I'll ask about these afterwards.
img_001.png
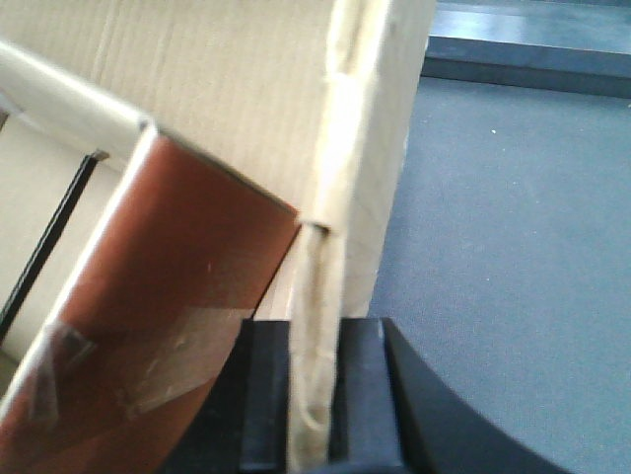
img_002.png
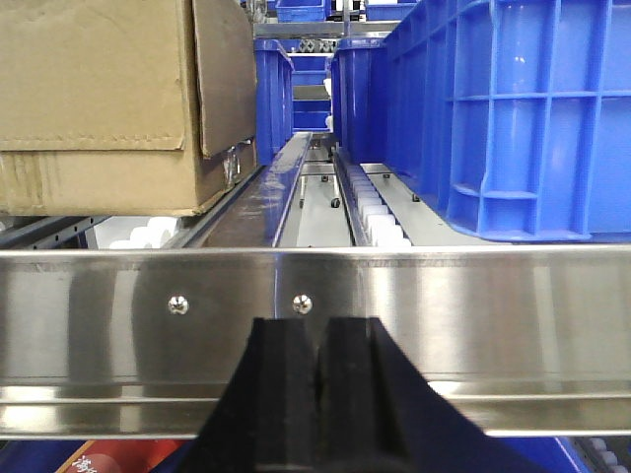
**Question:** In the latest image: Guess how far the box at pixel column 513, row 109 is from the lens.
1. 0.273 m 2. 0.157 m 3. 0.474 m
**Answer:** 1

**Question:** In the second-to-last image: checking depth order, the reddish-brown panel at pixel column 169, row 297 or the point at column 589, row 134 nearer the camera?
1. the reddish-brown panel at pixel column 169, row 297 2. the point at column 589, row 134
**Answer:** 1

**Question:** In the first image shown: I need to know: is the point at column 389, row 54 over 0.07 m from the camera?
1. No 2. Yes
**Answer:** 2

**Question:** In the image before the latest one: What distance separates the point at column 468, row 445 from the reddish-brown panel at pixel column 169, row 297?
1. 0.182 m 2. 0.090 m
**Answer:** 2

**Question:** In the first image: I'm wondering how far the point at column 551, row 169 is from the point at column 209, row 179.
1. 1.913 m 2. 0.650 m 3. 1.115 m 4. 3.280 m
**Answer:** 2

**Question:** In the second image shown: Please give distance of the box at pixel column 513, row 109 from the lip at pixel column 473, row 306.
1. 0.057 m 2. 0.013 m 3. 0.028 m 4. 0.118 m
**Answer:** 4

